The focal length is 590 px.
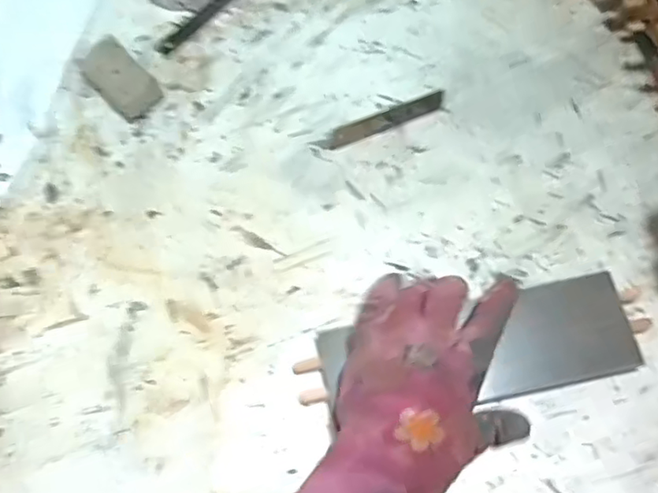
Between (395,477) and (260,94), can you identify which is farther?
(260,94)

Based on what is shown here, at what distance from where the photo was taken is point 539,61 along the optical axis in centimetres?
48.5

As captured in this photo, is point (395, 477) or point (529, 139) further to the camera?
point (529, 139)

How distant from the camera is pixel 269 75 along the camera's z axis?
19.21 inches

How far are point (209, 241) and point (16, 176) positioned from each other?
158 millimetres

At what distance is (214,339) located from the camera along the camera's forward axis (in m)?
0.413

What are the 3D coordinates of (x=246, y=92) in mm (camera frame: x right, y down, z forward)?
(-67, -125, 483)

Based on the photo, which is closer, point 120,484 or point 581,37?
point 120,484

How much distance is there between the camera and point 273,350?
40.8 cm

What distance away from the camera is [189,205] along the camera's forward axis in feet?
1.476

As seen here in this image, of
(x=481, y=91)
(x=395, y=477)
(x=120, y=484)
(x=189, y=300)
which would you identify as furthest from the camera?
(x=481, y=91)

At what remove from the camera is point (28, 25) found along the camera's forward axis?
49.9cm

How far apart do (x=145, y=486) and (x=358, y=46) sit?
0.367 meters

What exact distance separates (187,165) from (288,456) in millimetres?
228

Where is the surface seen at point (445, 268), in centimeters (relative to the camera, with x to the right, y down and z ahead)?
(8.3, 1.6, 42.1)

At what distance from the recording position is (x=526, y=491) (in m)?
0.369

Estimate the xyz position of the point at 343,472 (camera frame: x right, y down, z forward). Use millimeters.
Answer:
(7, 112, 296)

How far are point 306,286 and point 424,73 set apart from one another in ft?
0.669

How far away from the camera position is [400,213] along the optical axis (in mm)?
439

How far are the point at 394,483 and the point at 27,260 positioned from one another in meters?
0.311

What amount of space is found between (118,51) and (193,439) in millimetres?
304

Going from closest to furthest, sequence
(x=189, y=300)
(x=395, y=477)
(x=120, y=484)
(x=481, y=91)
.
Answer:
(x=395, y=477) < (x=120, y=484) < (x=189, y=300) < (x=481, y=91)

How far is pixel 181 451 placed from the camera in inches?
15.25
